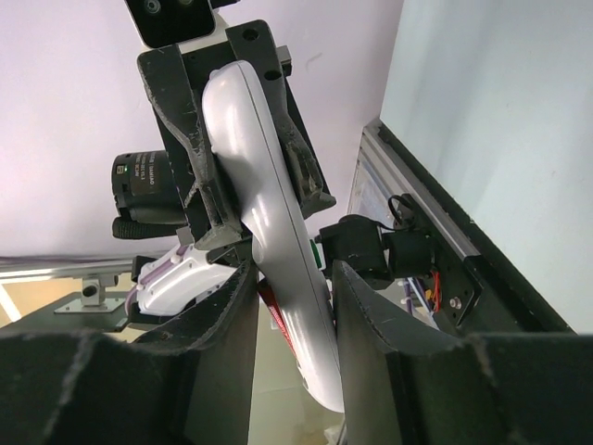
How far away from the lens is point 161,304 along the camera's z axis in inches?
16.42

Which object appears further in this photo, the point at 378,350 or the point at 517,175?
the point at 517,175

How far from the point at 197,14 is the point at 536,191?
12.02 inches

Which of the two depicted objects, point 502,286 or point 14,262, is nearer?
point 502,286

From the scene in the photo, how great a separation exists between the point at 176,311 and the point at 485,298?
35.1cm

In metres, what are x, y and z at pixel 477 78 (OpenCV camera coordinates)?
(0.189, -0.156, 0.384)

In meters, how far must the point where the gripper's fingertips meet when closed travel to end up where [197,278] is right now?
0.250

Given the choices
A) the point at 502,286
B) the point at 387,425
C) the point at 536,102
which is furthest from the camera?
the point at 502,286

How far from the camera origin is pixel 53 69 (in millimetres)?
541

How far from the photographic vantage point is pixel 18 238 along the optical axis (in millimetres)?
720

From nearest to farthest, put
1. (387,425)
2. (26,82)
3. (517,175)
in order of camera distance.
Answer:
1. (387,425)
2. (517,175)
3. (26,82)

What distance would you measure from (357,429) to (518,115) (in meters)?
0.341

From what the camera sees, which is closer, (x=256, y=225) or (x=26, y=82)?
(x=256, y=225)

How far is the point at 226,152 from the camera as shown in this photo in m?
0.111

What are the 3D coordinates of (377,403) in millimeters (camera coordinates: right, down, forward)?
(15, 35, 70)

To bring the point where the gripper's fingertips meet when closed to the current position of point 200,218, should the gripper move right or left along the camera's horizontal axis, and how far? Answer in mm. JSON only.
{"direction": "left", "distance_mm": 46}

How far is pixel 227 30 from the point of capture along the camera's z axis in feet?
0.581

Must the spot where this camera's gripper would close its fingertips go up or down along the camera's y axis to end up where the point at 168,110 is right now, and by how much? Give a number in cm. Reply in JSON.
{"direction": "up", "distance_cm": 6.5}

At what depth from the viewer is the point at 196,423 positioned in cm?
6.5

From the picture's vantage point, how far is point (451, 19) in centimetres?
42.0

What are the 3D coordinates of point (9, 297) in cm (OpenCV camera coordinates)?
(-63.8, 15.9, 78.5)

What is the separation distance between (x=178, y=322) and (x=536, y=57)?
365 millimetres

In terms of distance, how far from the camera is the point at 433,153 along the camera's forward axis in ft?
1.568

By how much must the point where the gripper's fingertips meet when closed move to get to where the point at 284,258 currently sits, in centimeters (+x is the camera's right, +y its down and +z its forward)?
(-0.4, -0.6, -3.1)

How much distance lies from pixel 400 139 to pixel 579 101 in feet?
0.976

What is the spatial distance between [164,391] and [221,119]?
0.078 m

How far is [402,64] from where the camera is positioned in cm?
54.1
